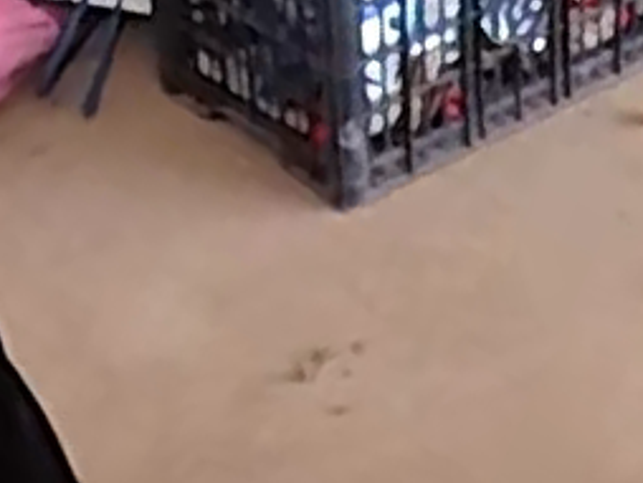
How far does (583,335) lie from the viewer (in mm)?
1279

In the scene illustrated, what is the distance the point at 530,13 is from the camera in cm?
155.5

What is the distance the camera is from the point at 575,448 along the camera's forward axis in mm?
1186

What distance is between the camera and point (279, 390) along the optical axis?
1274mm

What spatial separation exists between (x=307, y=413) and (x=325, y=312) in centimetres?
13.6

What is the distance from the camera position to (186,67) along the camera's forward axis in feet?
5.402

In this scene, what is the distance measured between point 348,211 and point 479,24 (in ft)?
0.756

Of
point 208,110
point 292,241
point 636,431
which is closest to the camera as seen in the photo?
point 636,431

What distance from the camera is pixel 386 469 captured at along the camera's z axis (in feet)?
3.916

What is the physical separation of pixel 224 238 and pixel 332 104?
169 mm

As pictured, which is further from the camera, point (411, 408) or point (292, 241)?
point (292, 241)

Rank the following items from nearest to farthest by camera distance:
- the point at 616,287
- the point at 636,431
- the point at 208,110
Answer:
the point at 636,431
the point at 616,287
the point at 208,110

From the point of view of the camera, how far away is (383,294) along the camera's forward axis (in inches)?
53.96

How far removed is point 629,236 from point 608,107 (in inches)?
8.89

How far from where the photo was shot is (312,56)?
1462 millimetres

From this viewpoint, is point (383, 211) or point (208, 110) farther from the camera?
point (208, 110)

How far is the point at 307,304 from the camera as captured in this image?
1.372 meters

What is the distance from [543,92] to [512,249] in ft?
0.898

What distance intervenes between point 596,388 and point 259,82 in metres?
0.520

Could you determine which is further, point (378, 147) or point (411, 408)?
point (378, 147)

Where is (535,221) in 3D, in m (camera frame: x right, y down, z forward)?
(0.199, -0.019, 1.434)

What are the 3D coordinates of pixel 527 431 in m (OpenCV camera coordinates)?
(0.161, 0.148, 1.205)

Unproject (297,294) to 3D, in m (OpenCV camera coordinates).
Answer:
(-0.021, 0.047, 1.384)
